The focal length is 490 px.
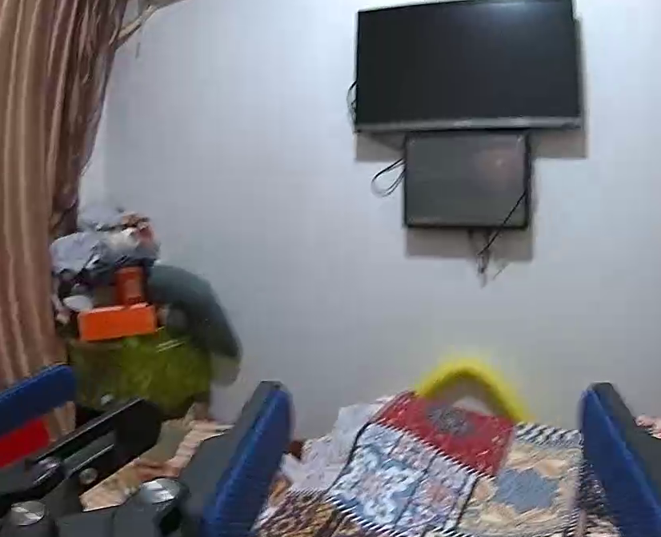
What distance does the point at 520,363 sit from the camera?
4.868 ft

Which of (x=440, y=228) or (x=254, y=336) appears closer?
(x=440, y=228)

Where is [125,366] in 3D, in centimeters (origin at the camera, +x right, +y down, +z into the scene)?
(-72.7, 33.0, 159.8)

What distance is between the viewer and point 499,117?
4.489ft

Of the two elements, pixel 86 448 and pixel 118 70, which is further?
pixel 118 70

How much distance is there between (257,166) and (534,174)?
3.281 feet

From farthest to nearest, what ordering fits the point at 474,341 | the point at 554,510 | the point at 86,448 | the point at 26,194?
1. the point at 26,194
2. the point at 474,341
3. the point at 554,510
4. the point at 86,448

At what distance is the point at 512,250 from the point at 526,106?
45.3 cm

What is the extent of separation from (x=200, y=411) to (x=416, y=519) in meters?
1.392

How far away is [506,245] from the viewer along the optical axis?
4.816ft

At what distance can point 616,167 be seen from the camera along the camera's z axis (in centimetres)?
128.9

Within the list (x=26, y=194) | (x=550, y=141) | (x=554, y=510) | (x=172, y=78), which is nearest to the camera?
(x=554, y=510)

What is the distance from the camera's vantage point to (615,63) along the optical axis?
1.250m

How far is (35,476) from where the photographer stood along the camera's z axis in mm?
115

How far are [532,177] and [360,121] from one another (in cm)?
58.0

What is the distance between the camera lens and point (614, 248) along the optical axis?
131.7cm

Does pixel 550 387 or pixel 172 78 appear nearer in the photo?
pixel 550 387

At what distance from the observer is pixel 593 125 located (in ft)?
4.289

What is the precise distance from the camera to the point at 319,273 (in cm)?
175.7

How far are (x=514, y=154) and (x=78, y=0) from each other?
201.7cm

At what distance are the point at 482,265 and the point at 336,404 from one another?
74.5 cm

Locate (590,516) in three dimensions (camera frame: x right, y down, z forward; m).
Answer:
(0.368, 0.376, 0.593)

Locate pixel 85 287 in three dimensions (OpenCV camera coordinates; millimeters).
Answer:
(-956, 72, 1743)
